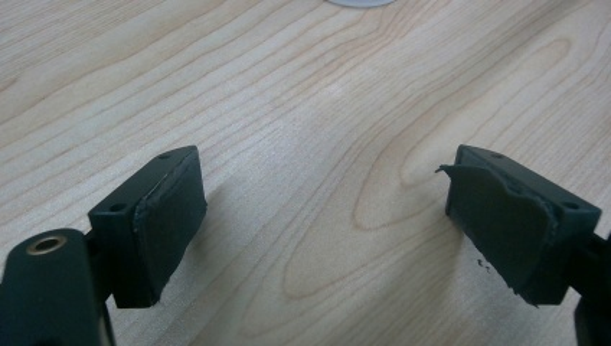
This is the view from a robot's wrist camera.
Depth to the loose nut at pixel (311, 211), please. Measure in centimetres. No loose nut in view, so I can't say.
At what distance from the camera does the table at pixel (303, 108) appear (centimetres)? About 12.1 cm.
